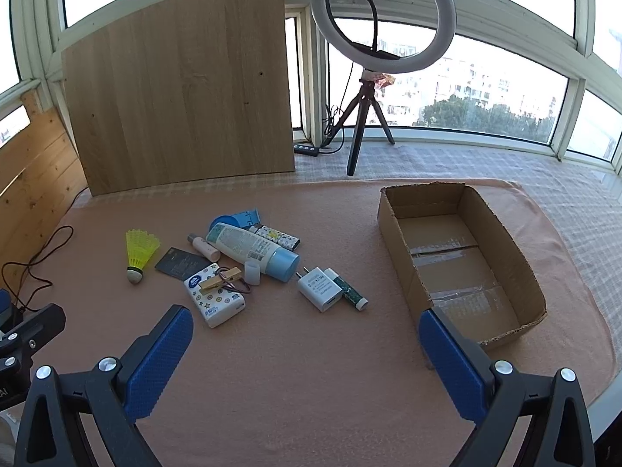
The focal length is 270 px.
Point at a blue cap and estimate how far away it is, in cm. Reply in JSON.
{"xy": [282, 265], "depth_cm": 34.8}
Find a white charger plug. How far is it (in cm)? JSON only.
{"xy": [316, 286], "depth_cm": 32.5}
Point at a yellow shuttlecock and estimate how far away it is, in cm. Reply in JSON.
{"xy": [142, 245], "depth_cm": 36.7}
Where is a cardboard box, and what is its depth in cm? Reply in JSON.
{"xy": [454, 255], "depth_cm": 36.5}
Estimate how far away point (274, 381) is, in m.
0.262
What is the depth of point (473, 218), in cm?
38.4
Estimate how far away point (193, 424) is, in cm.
22.0
